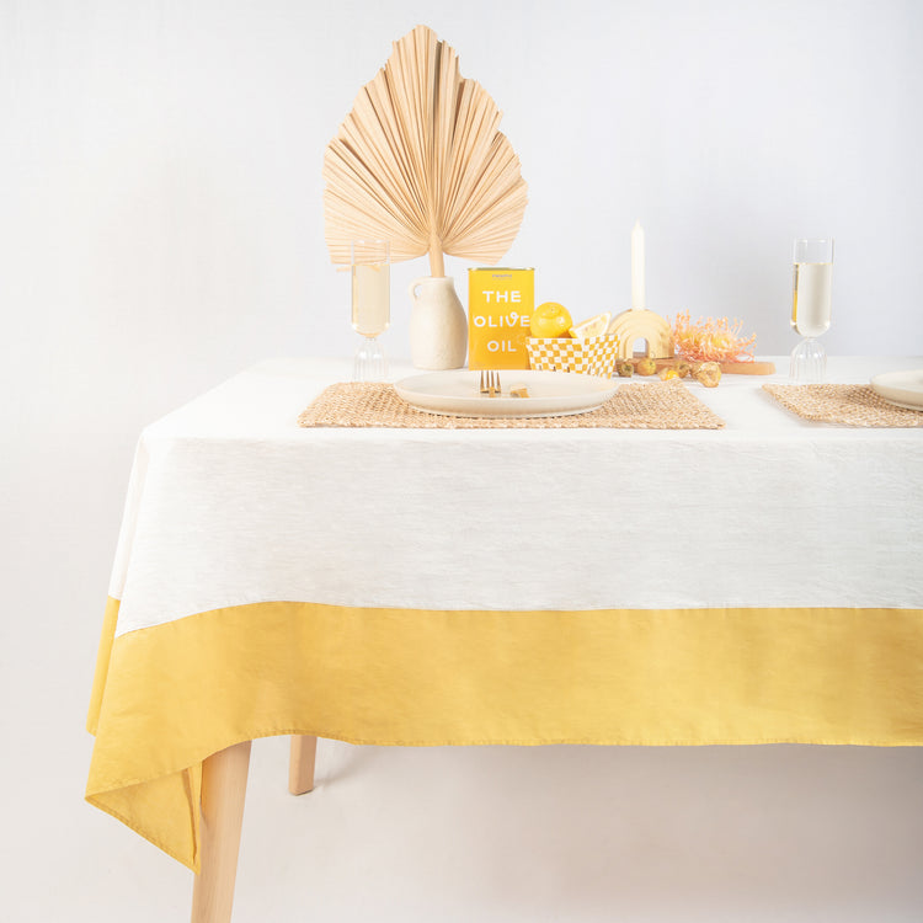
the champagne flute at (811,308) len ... 0.19 m
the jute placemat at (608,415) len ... 0.49 m
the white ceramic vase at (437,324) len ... 0.13 m
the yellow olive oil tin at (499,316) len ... 0.14 m
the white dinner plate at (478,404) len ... 0.26 m
